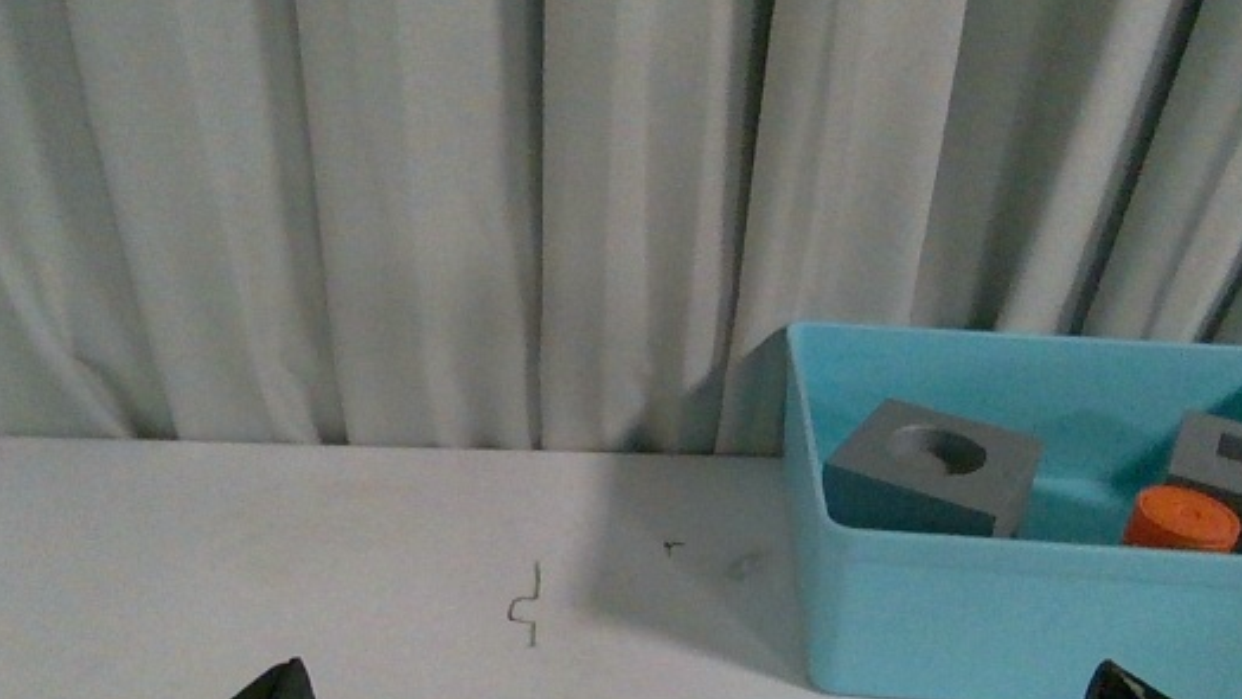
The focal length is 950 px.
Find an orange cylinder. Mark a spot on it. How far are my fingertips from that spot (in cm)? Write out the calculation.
Where the fingertips would meet: pixel (675, 673), depth ≈ 10.2 cm
Orange cylinder: pixel (1183, 517), depth ≈ 45.6 cm
Forward = object depth - fingertip depth = 45.6 - 10.2 = 35.4 cm
Right of the fingertips ≈ 27.9 cm
Down from the fingertips ≈ 0.0 cm
Total distance = sqrt(forward^2 + right^2 + down^2) = sqrt(35.4^2 + 27.9^2 + 0.0^2) = 45.1 cm
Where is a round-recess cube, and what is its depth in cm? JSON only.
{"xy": [930, 467], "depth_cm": 49.5}
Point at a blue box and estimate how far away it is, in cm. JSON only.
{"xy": [1020, 638], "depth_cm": 42.8}
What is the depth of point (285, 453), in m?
0.653
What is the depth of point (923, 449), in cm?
51.1
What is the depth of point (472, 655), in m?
0.488
